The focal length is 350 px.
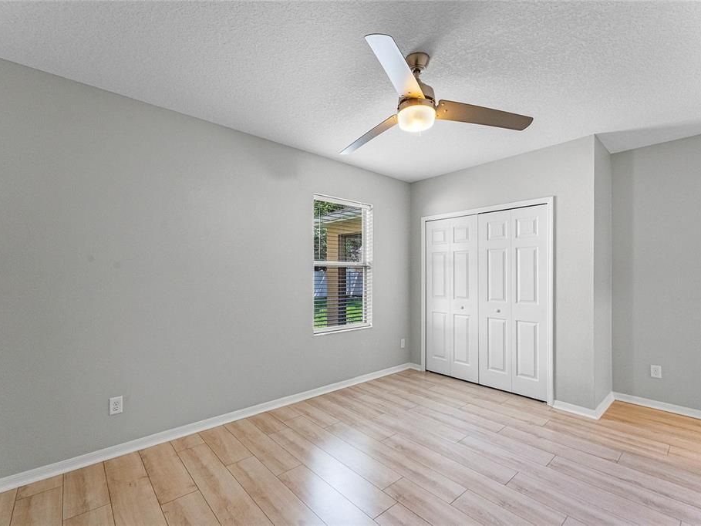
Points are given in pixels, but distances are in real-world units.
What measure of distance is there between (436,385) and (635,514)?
2.19 metres

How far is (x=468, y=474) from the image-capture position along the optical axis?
2184 mm

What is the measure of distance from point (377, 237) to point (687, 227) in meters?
2.98

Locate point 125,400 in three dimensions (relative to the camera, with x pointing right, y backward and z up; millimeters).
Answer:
(-1591, -2470, -973)

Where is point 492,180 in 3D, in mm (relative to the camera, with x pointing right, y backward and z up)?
(1590, -3855, 919)

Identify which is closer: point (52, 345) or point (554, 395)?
point (52, 345)

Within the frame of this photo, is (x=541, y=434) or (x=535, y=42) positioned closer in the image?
(x=535, y=42)

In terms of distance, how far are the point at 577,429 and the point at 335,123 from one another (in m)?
3.24

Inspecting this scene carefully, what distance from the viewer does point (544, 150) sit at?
345 cm

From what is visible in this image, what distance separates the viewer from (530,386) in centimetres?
350

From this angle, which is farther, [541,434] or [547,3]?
[541,434]

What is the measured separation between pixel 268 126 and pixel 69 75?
4.37ft

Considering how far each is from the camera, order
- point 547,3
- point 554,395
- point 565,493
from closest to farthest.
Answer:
point 547,3
point 565,493
point 554,395

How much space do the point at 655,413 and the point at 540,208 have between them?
7.02 feet

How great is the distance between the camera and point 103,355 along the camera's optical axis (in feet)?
7.83

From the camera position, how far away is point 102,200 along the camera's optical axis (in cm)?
242

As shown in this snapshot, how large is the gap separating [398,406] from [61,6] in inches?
141

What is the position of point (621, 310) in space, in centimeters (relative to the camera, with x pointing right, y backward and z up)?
(275, -348, -48)

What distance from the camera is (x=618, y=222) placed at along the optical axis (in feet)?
11.5

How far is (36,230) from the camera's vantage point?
217 cm

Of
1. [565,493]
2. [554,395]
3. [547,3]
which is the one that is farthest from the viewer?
[554,395]

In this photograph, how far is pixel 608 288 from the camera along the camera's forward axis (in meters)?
3.45

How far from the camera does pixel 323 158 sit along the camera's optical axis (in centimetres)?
376
